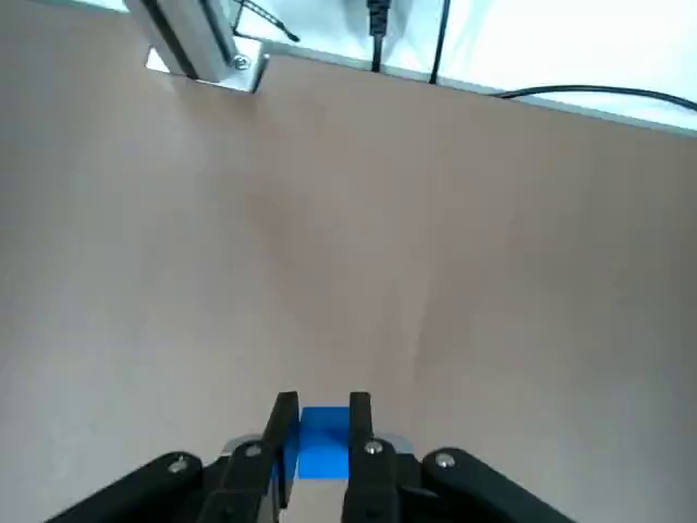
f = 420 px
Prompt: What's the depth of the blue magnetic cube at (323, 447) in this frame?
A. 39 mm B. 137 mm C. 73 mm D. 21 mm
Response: B.

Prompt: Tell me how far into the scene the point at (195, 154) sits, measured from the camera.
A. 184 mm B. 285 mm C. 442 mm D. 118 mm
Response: B.

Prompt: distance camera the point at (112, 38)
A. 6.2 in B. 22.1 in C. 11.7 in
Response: C.

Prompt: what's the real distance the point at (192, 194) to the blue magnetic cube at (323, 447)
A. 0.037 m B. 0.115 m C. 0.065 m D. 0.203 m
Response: D.

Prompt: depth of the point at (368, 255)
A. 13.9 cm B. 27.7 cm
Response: B.

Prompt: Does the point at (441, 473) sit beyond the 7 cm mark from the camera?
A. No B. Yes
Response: B.

